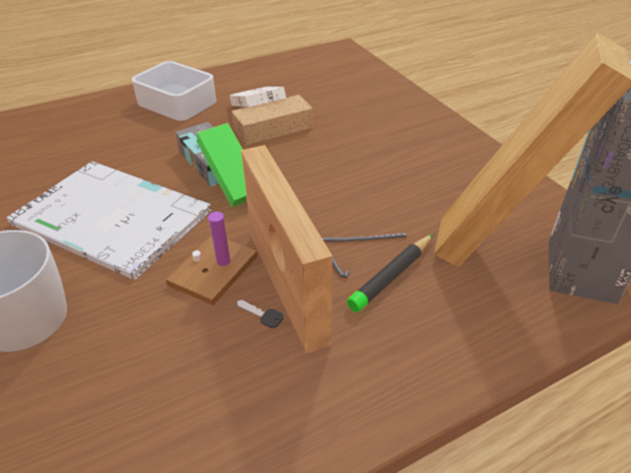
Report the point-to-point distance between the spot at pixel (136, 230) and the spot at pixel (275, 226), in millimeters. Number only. 220
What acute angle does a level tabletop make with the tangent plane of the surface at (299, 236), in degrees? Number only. 0
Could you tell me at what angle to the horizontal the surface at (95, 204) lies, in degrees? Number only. 0
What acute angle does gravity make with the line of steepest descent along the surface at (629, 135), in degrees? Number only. 0
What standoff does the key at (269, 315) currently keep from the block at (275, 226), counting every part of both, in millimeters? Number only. 5
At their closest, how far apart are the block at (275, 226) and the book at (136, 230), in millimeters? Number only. 70
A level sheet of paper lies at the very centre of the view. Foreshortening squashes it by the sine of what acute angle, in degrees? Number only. 42
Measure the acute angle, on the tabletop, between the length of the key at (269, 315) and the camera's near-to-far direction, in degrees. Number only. 57
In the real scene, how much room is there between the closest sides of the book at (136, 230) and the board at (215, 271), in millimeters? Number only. 35
